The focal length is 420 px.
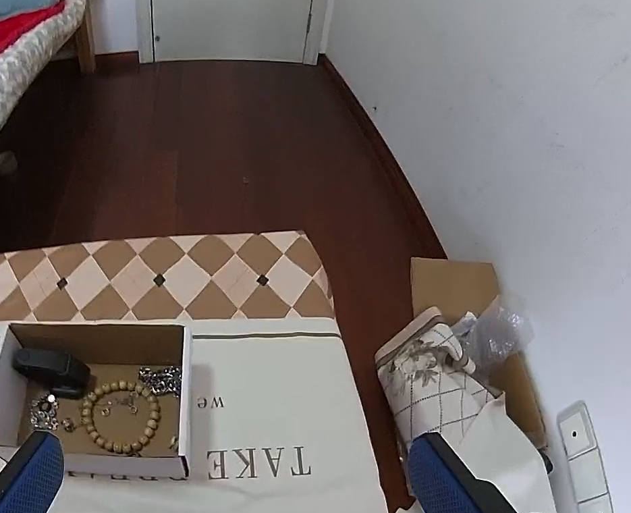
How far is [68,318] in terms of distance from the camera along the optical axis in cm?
39.3

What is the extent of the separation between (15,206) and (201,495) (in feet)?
3.95

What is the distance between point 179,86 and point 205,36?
1.294 feet

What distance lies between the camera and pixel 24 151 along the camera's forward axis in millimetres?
1267

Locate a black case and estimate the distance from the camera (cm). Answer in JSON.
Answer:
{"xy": [52, 368], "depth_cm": 30.6}

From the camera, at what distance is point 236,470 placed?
33.1 centimetres

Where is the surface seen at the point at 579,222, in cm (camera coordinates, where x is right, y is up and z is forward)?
(50.8, 8.2, 67.9)

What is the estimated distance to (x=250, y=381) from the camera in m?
0.40

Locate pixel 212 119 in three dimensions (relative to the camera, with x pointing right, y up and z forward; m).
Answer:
(-0.387, 0.554, 1.559)

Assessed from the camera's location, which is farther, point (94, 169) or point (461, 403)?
point (94, 169)

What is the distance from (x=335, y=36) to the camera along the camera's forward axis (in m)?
1.91

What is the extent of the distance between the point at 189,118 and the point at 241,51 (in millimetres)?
721

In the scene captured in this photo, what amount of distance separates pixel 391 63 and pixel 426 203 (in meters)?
0.56

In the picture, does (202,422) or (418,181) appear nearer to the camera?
(202,422)

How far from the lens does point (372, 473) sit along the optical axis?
35.9 centimetres

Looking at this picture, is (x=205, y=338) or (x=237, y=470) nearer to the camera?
(x=237, y=470)

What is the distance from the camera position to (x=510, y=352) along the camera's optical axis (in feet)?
2.64

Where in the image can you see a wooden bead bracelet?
(121, 418)

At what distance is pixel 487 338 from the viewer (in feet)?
2.69
